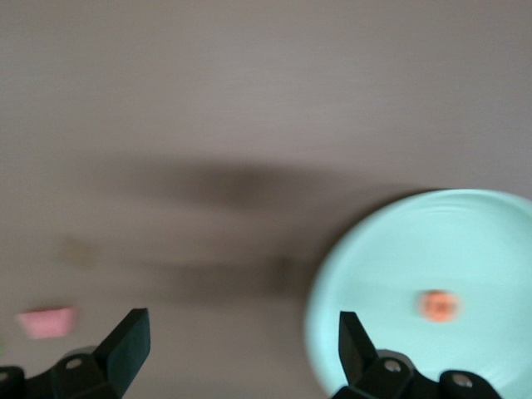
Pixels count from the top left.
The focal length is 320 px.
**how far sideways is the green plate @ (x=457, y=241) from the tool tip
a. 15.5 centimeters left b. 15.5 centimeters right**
b

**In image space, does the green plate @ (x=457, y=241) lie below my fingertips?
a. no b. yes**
a

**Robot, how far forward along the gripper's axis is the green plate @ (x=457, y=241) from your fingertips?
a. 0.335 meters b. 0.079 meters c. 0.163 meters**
b

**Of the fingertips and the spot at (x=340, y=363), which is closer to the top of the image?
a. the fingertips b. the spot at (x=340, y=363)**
a

